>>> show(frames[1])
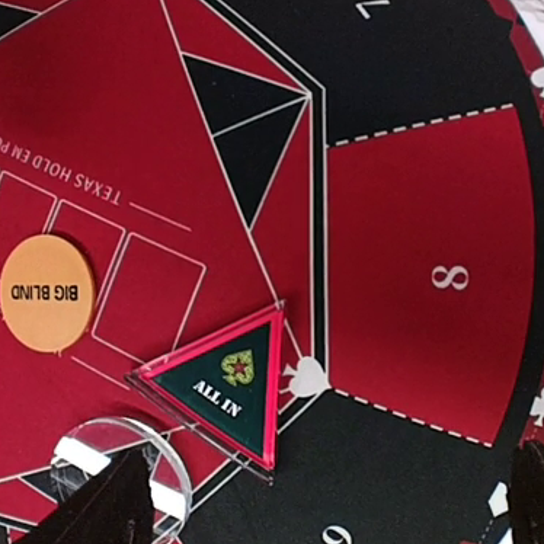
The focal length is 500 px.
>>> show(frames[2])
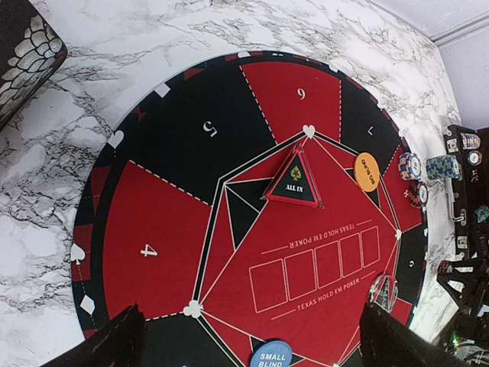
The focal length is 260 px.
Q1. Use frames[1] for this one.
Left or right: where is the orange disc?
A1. left

